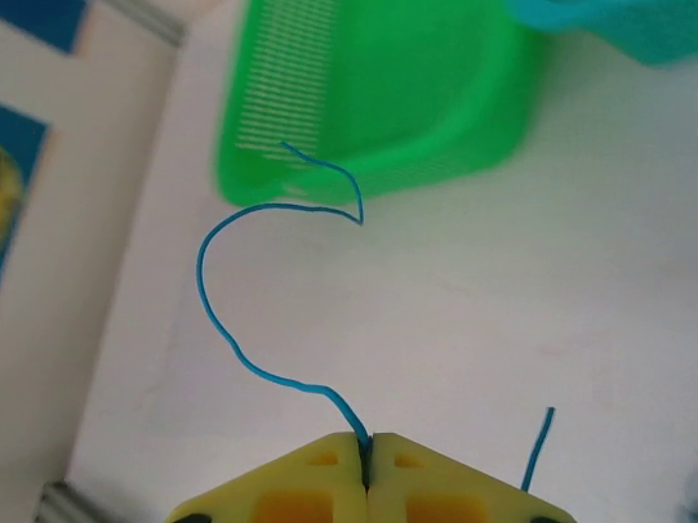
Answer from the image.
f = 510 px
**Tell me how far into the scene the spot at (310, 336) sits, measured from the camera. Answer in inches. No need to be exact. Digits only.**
17

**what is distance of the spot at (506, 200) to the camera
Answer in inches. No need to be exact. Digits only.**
13

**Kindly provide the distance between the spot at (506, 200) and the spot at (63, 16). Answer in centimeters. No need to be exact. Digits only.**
74

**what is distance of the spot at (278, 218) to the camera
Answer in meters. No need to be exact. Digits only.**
0.51

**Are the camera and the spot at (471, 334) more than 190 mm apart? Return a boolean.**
True

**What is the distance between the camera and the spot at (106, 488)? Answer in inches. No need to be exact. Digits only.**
23

